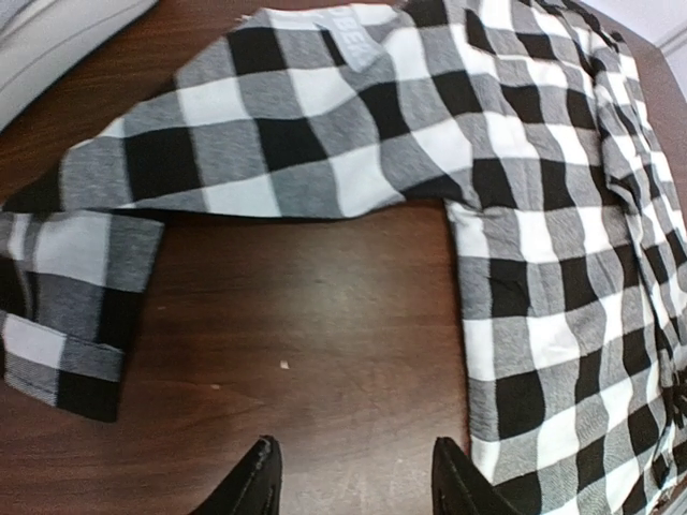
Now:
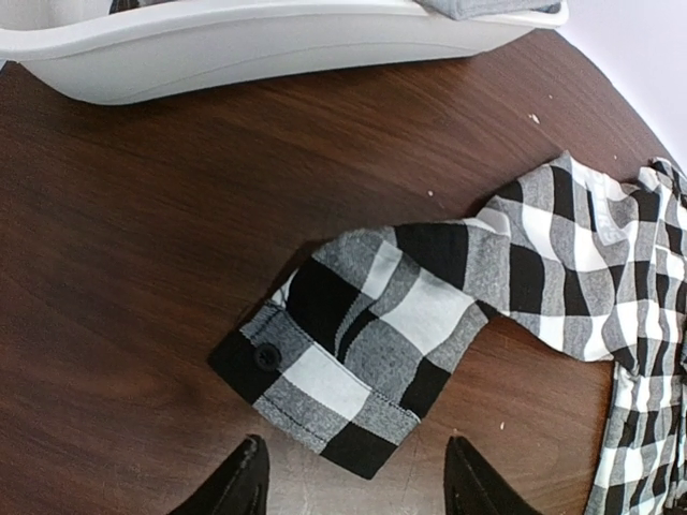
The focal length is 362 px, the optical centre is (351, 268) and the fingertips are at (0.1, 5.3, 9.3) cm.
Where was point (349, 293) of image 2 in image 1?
[10, 264]
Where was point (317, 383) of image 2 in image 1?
[24, 346]
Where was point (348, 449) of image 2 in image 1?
[74, 396]
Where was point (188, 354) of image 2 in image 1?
out of view
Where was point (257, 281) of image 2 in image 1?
out of view
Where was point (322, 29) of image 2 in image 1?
out of view
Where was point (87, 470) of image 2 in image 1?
out of view
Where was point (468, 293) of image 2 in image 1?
[71, 209]
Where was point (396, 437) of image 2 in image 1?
[104, 372]
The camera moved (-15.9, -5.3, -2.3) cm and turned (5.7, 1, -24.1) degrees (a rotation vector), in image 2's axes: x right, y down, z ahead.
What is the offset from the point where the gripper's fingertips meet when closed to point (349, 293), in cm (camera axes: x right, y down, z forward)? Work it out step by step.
Same point in image 1: (10, 264)
Lens distortion: too large to triangulate
Estimated depth ≈ 16.0 cm
Right of the camera = (x − centre x) × depth ÷ focal length = (349 − 351) × 16.0 ÷ 362 = -0.1 cm
Down from the camera = (y − centre y) × depth ÷ focal length = (293 − 268) × 16.0 ÷ 362 = 1.1 cm
From the fingertips = (right, down, depth) − fingertips = (-0.1, 1.1, 16.0) − (0.1, 5.3, 9.3) = (-0.2, -4.2, 6.7) cm
Would the fingertips close on that exact spot? no
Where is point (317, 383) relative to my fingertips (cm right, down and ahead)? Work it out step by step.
Same point in image 1: (24, 346)
Lens distortion: too large to triangulate
Estimated depth ≈ 15.7 cm
Right of the camera ≈ -1.6 cm
Down from the camera ≈ 5.2 cm
From the fingertips = (right, down, depth) − fingertips = (-1.6, 5.2, 15.7) − (0.1, 5.3, 9.3) = (-1.7, -0.1, 6.4) cm
Would the fingertips close on that exact spot? no
